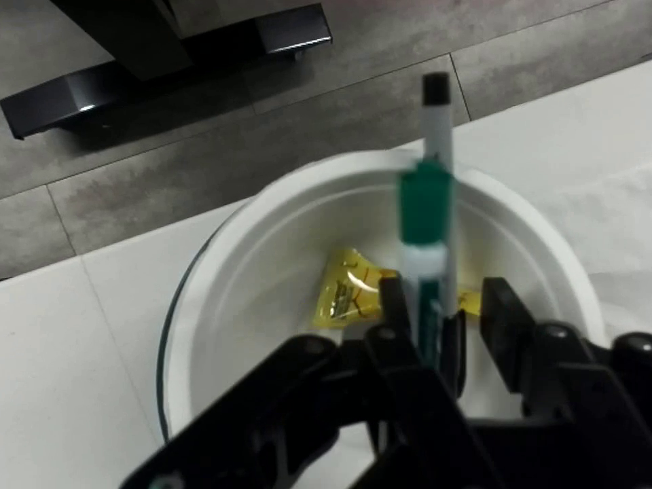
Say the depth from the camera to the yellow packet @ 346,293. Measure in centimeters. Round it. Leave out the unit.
22
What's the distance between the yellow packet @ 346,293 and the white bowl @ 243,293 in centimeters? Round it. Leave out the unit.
5
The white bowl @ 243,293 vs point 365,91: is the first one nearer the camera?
Yes
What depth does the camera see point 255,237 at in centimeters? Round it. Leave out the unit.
18
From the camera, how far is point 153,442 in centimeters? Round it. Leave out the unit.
26
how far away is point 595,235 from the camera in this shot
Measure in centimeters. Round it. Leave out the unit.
27
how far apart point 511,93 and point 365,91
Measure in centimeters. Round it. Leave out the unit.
34
